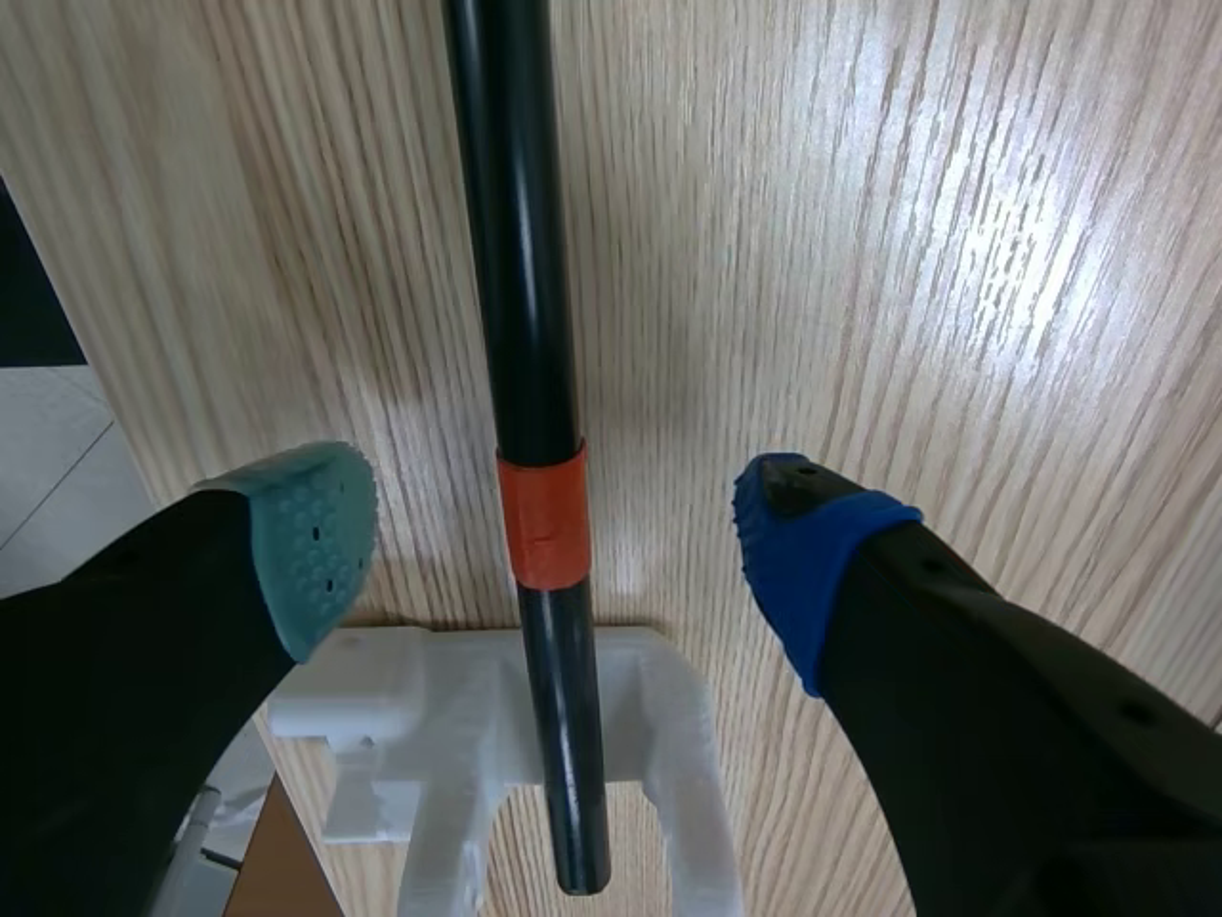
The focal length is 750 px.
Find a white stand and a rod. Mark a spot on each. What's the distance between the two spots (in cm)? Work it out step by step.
White stand: pixel (422, 715), depth ≈ 14.3 cm
Rod: pixel (499, 39), depth ≈ 7.8 cm
Gap across the image ≈ 9.7 cm
Depth gap = 14.3 − 7.8 = 6.5 cm
Total distance = √(gap across the image² + depth gap²) = √(9.7² + 6.5²) = 11.7 cm
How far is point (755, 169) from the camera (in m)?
0.107
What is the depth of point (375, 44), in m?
0.097
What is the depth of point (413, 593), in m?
0.153
